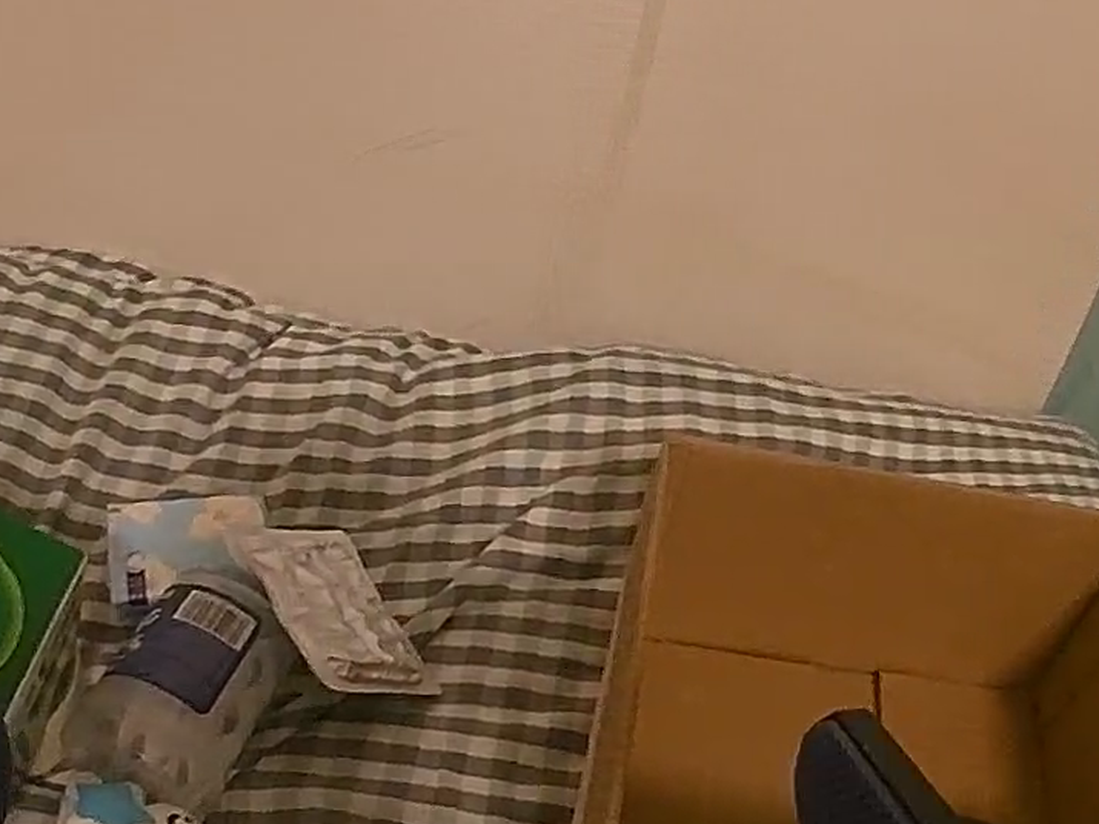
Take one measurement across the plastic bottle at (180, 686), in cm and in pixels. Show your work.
True size ≈ 5.4 cm
Edges: (120, 653), (252, 726)
Size in pixels = sqrt((252 - 120)^2 + (726 - 653)^2) = 151 px
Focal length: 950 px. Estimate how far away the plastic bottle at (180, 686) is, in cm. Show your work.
Depth = focal length * true size / size in pixels = 950 * 5.4 / 151 = 34.0 cm
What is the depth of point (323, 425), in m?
0.458
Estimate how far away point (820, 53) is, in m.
0.424
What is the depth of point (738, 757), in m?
0.342
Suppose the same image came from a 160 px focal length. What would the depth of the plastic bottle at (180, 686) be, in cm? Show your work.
Depth = focal length * true size / size in pixels = 160 * 5.4 / 151 = 5.7 cm
